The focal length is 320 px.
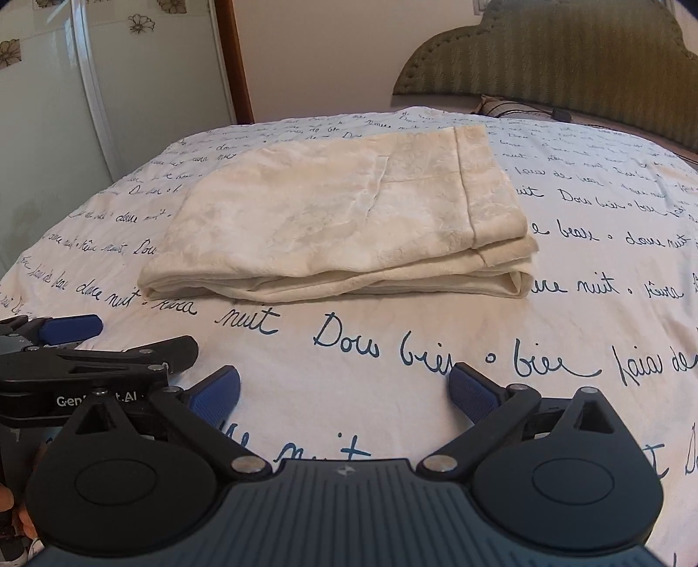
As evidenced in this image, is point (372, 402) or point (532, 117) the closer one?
point (372, 402)

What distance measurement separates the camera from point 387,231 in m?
0.179

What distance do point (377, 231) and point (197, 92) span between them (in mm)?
1368

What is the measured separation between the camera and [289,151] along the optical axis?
10.73 inches

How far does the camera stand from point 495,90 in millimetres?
1029

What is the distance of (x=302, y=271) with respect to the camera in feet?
0.541

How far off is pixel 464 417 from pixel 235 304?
0.447 feet

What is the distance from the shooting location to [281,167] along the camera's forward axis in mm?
258

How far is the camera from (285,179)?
0.828ft

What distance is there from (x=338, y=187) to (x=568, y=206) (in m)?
0.201

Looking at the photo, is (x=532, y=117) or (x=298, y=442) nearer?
(x=298, y=442)

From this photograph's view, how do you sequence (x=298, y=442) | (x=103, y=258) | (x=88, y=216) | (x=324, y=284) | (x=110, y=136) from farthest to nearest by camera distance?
(x=110, y=136) → (x=88, y=216) → (x=103, y=258) → (x=324, y=284) → (x=298, y=442)

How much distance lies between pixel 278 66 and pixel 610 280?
1.546 metres

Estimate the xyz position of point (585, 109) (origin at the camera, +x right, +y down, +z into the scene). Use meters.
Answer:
(0.991, -0.782, 0.934)

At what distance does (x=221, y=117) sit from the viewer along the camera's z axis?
49.56 inches

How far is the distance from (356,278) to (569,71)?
1434mm

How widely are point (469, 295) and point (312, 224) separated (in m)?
0.103

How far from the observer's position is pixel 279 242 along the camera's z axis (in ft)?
0.616

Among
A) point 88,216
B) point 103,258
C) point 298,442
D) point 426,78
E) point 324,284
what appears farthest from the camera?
point 426,78

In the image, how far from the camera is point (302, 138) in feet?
1.522

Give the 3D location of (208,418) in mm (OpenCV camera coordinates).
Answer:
(-46, 40, 94)

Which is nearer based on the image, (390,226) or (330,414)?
(330,414)

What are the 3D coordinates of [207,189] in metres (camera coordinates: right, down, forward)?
(-0.117, -0.087, 0.241)
